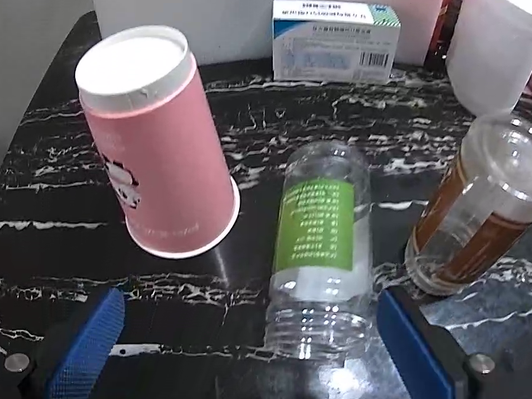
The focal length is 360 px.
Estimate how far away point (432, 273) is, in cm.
20.4
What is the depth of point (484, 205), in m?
0.144
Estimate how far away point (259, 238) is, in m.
0.259
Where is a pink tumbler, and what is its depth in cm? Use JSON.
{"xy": [144, 104], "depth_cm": 15.8}
